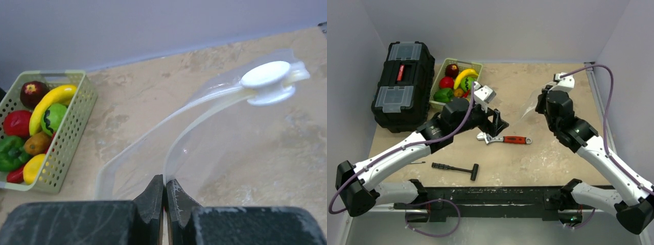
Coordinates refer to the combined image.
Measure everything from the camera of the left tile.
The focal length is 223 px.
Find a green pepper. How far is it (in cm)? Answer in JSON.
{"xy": [6, 153], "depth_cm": 47.3}
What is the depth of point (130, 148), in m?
0.495
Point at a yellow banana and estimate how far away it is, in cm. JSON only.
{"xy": [52, 99], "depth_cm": 52.8}
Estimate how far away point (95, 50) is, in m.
0.616
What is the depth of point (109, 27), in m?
0.558
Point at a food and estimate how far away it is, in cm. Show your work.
Position in the image: (17, 125)
Edges: (3, 122), (28, 124)
Size in the image = √((28 - 3)² + (124 - 122)²) = 25 px
Real size ≈ 5.9 cm
Depth = focal length · real size / size in the image = 223 · 5.9 / 25 = 52.6 cm
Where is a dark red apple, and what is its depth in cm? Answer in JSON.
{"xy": [32, 93], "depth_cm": 54.1}
